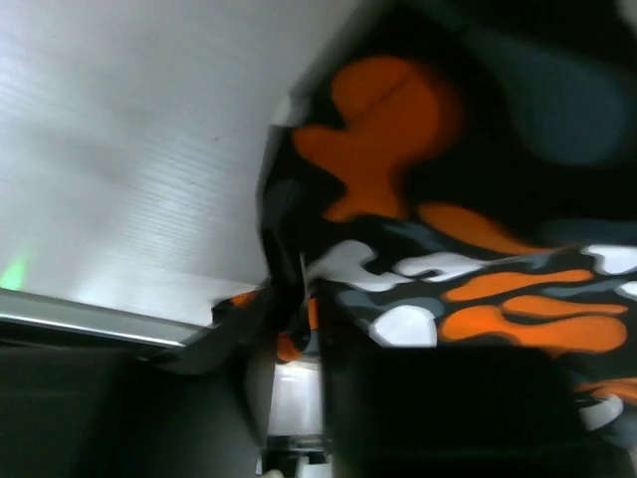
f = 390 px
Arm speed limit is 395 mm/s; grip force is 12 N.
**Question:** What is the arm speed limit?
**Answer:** 395 mm/s

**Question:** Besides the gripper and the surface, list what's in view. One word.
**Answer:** Fabric

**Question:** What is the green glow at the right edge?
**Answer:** It's at the left edge.

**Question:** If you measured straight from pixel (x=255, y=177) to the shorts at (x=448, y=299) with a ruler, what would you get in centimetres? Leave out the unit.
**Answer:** 9.3

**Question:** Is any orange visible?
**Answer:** Yes, there is orange in view.

